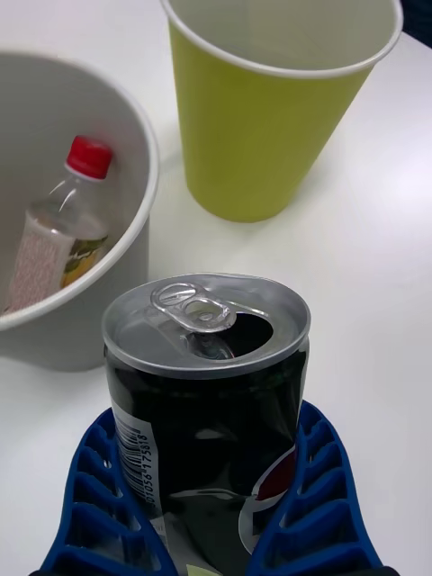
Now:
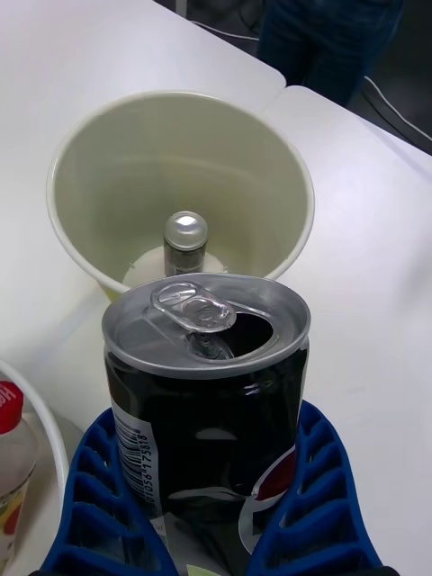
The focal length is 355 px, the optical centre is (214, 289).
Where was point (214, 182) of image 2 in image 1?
[298, 50]
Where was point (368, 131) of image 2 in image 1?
out of view
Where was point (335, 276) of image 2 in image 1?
[397, 187]
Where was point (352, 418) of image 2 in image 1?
[398, 309]
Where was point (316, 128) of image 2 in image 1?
[395, 60]
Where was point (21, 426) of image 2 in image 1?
[106, 185]
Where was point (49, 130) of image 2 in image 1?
[142, 29]
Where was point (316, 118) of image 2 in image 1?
[397, 51]
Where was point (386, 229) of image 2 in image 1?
out of view
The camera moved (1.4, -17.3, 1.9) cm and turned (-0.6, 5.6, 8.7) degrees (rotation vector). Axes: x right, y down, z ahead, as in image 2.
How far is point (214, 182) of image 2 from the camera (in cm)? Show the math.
Same point in image 1: (298, 50)
Lens distortion: small
Corrected for the turn = (298, 50) rotated by (0.6, -5.6, -8.7) degrees = (226, 40)
Parallax in y = 40 − 182 = -142 px
Pixels from centre = 40 − 289 = -249 px
Depth = (focal length × move down − pixels from centre × move ahead) ÷ parallax = (355 × (-17.3) − (-249) × 1.9) ÷ (-142) = (-6141.5 − (-473.1)) ÷ (-142) = -5668.4 ÷ (-142) = 39.9 cm
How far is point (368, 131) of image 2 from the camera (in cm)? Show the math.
Same point in image 1: out of view, so can't triangulate
Depth ≈ 65.9 cm
